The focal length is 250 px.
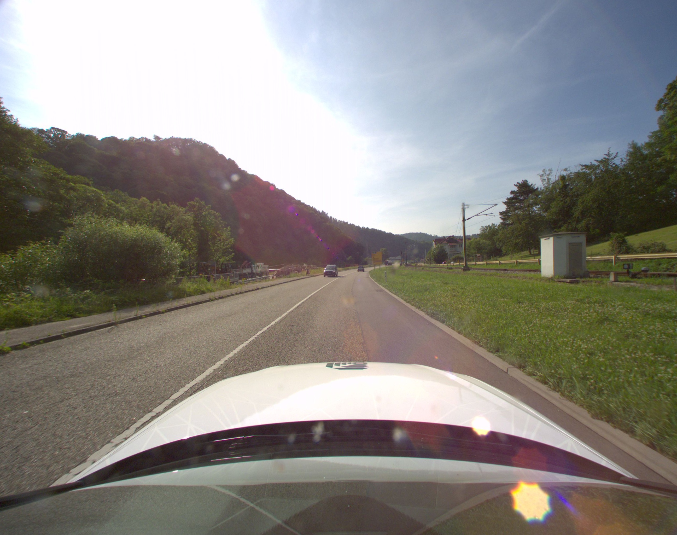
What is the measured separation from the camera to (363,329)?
20.9 feet

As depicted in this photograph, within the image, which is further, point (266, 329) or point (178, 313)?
point (178, 313)

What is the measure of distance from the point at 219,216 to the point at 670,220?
7130 centimetres

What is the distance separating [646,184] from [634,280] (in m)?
40.8

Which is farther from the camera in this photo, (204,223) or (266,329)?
(204,223)

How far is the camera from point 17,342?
194 inches

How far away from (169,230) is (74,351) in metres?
31.3

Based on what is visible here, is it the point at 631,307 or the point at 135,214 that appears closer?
the point at 631,307

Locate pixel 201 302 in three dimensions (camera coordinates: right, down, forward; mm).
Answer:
(-6065, 1547, 10845)

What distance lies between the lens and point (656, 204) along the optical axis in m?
40.6

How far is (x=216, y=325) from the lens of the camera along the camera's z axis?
22.2 feet

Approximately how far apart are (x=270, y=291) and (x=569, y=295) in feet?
49.0

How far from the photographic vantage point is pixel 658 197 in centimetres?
3520

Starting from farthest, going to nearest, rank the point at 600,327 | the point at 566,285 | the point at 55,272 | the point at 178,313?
1. the point at 566,285
2. the point at 55,272
3. the point at 178,313
4. the point at 600,327

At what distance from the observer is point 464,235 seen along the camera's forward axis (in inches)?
1114

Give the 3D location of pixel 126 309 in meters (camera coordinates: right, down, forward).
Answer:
(-7.61, 1.51, 8.88)

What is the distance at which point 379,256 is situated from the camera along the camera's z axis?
60.3 m

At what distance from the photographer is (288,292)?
15426mm

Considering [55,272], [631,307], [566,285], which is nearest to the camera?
[631,307]

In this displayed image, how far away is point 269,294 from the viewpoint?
49.1ft

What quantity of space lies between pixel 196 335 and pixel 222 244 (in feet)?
174

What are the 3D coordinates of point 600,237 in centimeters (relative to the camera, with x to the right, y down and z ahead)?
(4378, -478, 4310)

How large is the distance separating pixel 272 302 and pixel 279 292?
4.43 m
